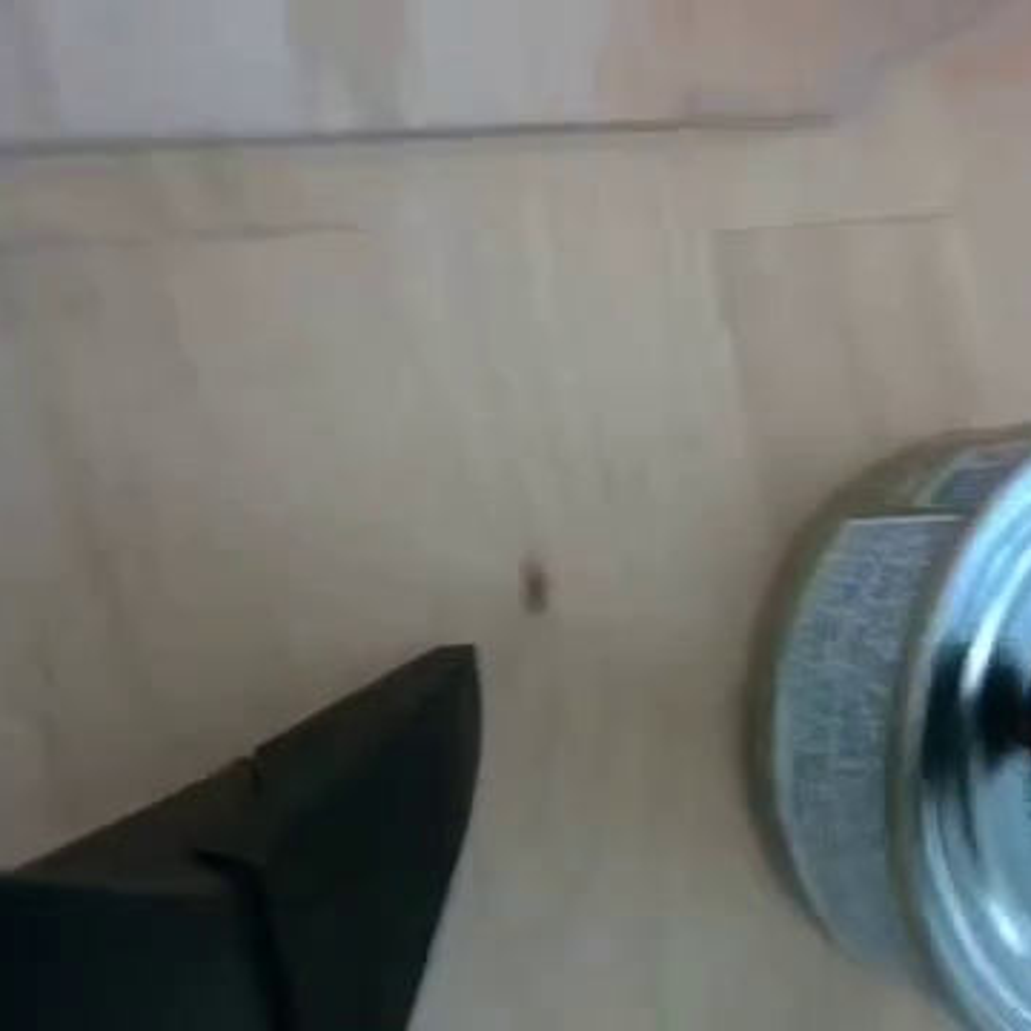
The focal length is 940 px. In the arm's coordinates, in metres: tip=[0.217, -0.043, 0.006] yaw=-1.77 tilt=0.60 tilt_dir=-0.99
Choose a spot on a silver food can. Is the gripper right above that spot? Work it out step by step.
Silver food can: pixel (980, 811)
Spot straight below the gripper: (694, 669)
Gap right in the image ≈ 0.017 m
Gap up in the image ≈ -0.013 m
Image right, in the arm's axes = (cos(yaw), sin(yaw)) = (cos(-1.77), sin(-1.77)) = (-0.198, -0.980)
Image up, in the arm's axes = (-sin(yaw), cos(yaw)) = (0.980, -0.198)
Move = gap right · image right + gap up · image up = 0.017 · (-0.198, -0.980) + (-0.013) · (0.980, -0.198) = (-0.016, -0.014) m
Target = tip + move = (0.217, -0.043) + (-0.016, -0.014) = (0.201, -0.057) m
Length of the move = √((-0.016)² + (-0.014)²) = 0.021 m
Lined up (within 0.02 m)? 0.021 ≥ 0.02, so no
